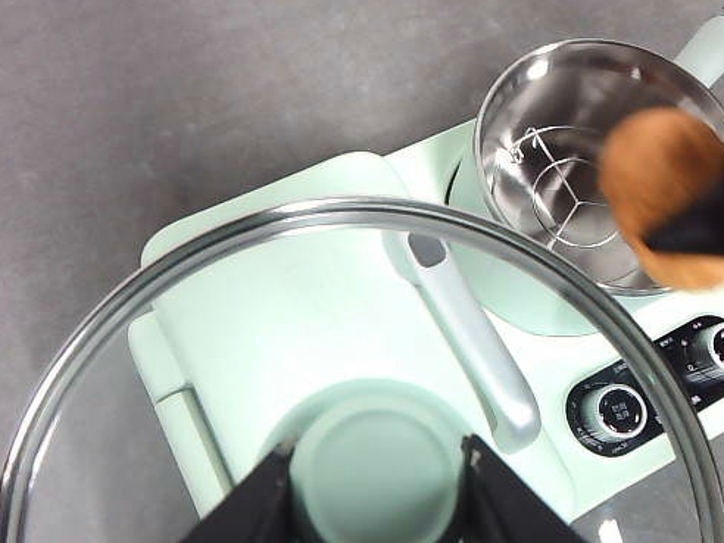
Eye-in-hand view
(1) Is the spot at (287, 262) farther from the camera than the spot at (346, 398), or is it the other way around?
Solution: spot at (287, 262)
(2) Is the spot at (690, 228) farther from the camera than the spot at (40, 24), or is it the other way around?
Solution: spot at (40, 24)
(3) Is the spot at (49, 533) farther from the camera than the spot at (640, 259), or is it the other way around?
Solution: spot at (49, 533)
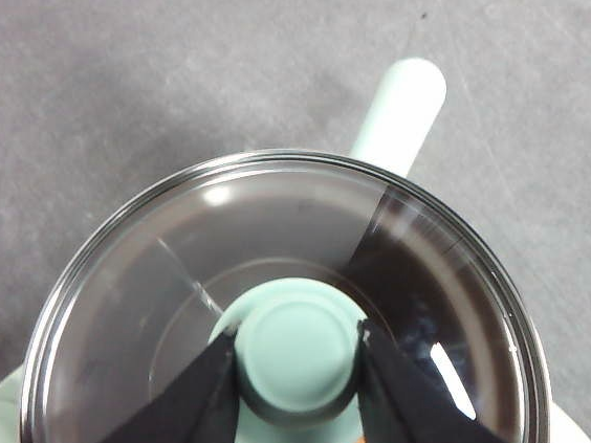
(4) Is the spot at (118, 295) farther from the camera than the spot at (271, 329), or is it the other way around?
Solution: spot at (118, 295)
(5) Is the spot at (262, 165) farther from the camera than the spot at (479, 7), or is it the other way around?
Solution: spot at (479, 7)
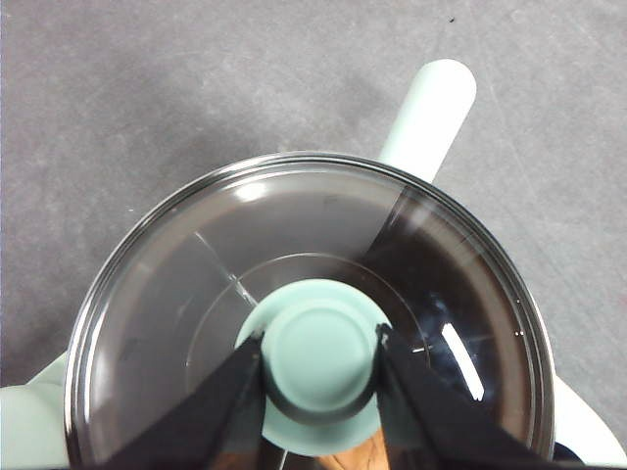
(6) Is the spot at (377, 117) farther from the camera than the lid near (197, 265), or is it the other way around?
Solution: spot at (377, 117)
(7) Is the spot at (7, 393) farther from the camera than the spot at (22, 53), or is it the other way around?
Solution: spot at (22, 53)
